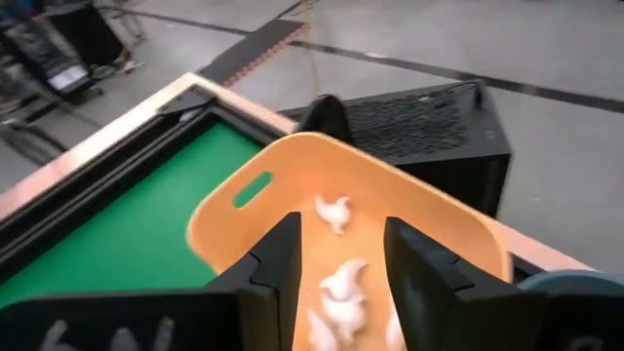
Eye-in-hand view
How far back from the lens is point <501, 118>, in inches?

About 48.3 in.

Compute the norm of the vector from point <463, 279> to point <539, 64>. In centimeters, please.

About 169.6 cm.

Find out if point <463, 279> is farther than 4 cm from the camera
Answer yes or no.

Yes.

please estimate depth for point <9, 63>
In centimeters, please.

About 236.2 cm.

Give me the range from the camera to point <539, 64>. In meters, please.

About 1.374 m.

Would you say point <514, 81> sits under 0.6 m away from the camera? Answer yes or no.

No.

